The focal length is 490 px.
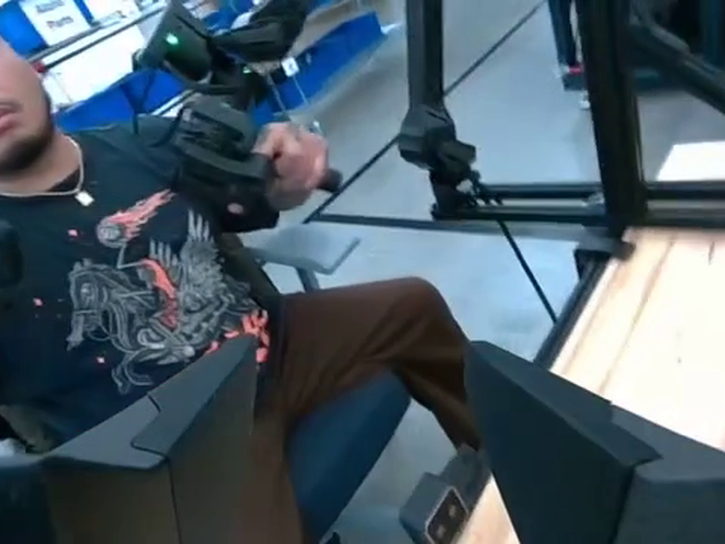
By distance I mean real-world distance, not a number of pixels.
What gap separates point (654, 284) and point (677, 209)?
118mm

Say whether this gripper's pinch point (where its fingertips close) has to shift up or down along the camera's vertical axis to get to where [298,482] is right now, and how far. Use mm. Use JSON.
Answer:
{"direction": "down", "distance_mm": 313}

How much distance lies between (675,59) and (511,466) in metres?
0.55

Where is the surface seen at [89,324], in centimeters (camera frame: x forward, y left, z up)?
(58.2, 34.1, -6.5)

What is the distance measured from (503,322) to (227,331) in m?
1.15

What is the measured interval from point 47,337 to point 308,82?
3.86 meters

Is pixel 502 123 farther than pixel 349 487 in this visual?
Yes

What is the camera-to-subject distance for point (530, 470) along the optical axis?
8.3 cm

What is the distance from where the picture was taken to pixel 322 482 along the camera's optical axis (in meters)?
0.77

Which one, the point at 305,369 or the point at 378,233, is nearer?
the point at 305,369

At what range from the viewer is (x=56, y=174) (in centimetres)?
58.8

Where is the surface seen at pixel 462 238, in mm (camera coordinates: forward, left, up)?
(2127, -419, 143)

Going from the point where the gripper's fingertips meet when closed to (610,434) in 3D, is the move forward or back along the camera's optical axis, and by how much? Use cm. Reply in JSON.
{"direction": "back", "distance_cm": 4.1}

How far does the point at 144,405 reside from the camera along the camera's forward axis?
0.227ft

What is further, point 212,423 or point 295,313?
point 295,313

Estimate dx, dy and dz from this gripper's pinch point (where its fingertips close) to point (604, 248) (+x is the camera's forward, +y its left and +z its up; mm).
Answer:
(499, -285, 47)

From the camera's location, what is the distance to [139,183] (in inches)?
25.54

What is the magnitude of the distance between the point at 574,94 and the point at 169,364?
109.11 inches

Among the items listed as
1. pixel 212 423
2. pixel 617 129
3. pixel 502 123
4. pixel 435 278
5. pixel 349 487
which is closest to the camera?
pixel 212 423

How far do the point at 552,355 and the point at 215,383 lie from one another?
1.637ft

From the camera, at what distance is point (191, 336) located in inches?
25.77

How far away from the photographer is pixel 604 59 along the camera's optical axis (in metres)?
0.51

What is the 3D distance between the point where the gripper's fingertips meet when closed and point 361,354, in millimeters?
764

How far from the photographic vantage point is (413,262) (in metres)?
2.13

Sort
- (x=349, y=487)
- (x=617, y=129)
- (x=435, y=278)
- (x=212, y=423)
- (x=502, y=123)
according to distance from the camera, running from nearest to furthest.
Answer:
(x=212, y=423) → (x=617, y=129) → (x=349, y=487) → (x=435, y=278) → (x=502, y=123)

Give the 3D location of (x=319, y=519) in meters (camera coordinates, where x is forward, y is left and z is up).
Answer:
(0.765, 0.069, -0.390)

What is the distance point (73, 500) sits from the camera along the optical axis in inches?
1.44
